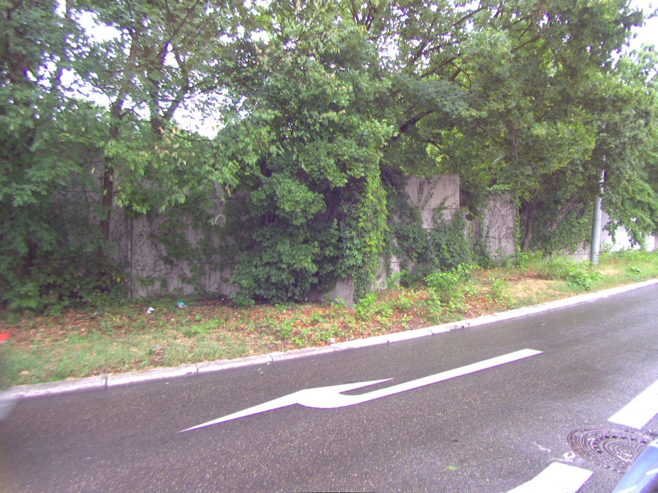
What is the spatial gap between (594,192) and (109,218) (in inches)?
714

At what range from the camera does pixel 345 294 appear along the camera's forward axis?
8600mm

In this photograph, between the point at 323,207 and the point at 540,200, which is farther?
the point at 540,200

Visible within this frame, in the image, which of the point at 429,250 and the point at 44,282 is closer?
the point at 44,282

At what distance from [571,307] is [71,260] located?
10864 mm

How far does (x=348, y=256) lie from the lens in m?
8.08

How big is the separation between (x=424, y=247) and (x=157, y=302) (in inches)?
277

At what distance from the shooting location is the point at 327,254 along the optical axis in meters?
8.26

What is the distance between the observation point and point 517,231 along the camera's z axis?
18857mm

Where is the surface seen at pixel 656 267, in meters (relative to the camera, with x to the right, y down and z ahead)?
(15.34, 0.93, 18.85)

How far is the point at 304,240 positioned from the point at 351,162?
2.57 metres

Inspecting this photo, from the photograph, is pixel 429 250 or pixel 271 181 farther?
pixel 429 250

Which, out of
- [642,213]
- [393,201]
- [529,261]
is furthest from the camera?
[642,213]

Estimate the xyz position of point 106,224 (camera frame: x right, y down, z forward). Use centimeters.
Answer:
(-432, -42, 801)

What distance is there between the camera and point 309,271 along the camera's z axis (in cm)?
805

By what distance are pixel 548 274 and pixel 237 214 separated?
1031cm

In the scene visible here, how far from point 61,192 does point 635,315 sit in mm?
11302

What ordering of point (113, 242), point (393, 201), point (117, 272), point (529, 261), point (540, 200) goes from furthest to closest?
point (540, 200) > point (529, 261) > point (393, 201) > point (117, 272) > point (113, 242)

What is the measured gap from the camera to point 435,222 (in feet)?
39.2

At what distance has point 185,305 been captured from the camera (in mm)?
8092

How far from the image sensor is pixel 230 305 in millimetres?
8108

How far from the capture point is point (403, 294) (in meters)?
9.73

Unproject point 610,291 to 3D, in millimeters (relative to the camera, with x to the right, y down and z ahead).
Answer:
(8076, 1247, 11597)
